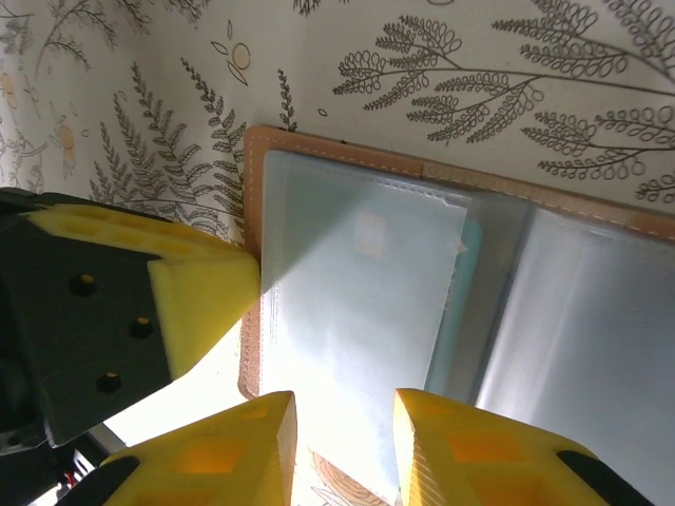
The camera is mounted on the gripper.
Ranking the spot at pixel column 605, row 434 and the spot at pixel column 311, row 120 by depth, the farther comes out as the spot at pixel column 311, row 120.
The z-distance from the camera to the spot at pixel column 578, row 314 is 8.7 cm.
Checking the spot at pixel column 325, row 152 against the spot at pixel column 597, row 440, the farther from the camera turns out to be the spot at pixel column 325, row 152.
